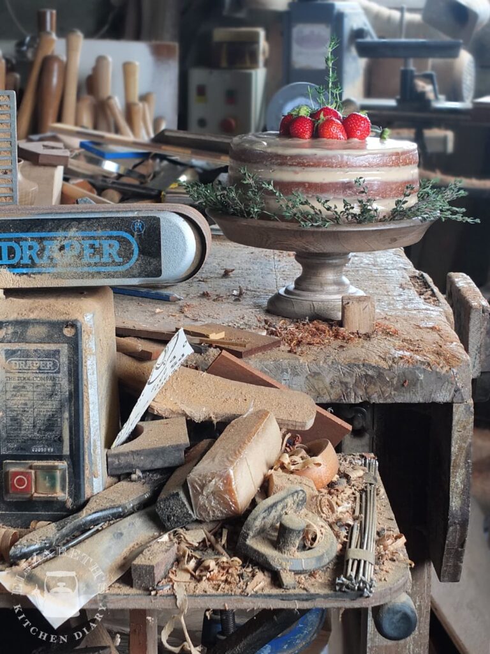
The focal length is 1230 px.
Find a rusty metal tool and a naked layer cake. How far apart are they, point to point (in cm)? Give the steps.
Rusty metal tool: at (92, 515), depth ≈ 104.4 cm
Naked layer cake: at (328, 167), depth ≈ 138.3 cm
Offset across the image ≈ 40.4 cm
Depth offset = 138.3 - 104.4 = 33.9 cm
Straight-line distance = √(offset across the image² + depth offset²) = √(40.4² + 33.9²) = 52.7 cm
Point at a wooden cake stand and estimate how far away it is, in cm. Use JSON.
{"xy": [319, 256], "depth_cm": 146.9}
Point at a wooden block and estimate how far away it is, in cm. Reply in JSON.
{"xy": [217, 396], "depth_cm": 117.6}
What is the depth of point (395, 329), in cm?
141.1
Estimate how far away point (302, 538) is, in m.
1.020
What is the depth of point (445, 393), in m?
1.312
